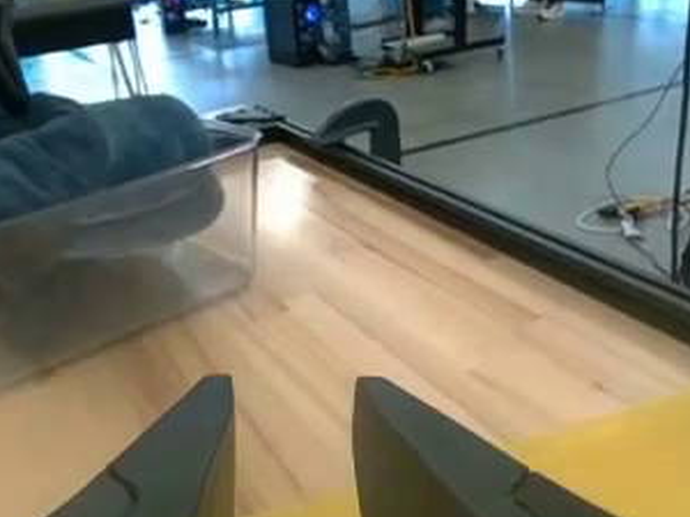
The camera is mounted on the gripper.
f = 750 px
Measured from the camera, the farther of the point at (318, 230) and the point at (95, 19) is the point at (95, 19).
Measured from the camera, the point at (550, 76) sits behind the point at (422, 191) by 379.1 centimeters.
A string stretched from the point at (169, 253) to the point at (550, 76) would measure 425.0 centimeters.
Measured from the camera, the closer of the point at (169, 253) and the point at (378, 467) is the point at (378, 467).
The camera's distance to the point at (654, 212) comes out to 273.1 centimeters.
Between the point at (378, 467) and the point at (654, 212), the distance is 283.6 centimeters.
